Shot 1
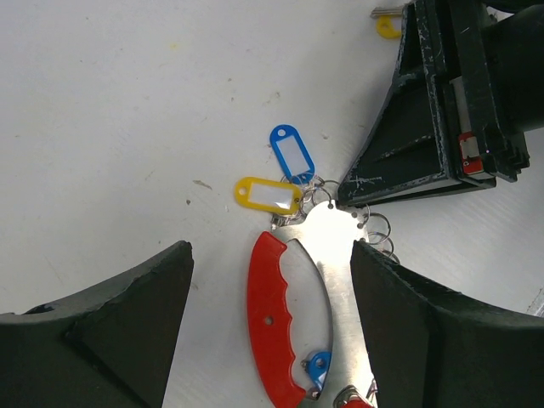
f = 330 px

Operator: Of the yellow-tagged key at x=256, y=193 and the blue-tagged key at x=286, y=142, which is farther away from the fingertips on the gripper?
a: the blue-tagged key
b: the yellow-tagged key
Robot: a
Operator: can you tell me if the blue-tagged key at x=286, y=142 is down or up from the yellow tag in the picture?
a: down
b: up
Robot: a
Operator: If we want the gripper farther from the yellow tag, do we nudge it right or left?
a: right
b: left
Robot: b
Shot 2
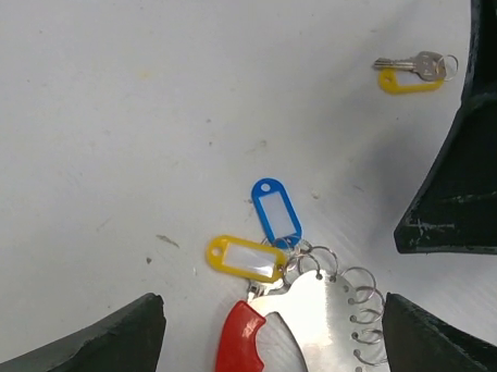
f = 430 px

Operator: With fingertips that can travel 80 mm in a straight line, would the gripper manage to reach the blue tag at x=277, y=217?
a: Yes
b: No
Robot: b
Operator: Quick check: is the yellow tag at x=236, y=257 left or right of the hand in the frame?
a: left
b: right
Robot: a
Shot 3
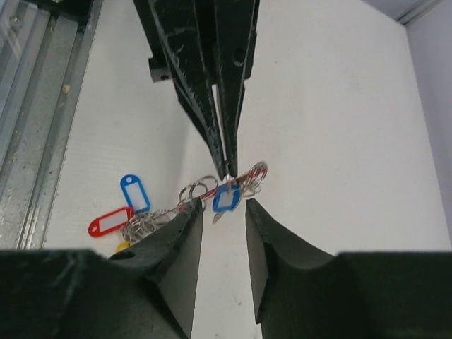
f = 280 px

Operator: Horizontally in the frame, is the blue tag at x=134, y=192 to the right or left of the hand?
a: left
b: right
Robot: a
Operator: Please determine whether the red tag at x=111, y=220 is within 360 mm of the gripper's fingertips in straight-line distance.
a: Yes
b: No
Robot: a
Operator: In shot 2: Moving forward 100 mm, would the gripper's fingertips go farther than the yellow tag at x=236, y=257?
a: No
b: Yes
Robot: b
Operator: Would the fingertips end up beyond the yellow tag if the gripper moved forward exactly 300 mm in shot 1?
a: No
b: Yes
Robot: b
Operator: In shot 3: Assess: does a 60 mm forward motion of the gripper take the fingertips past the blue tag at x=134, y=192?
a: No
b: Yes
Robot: a
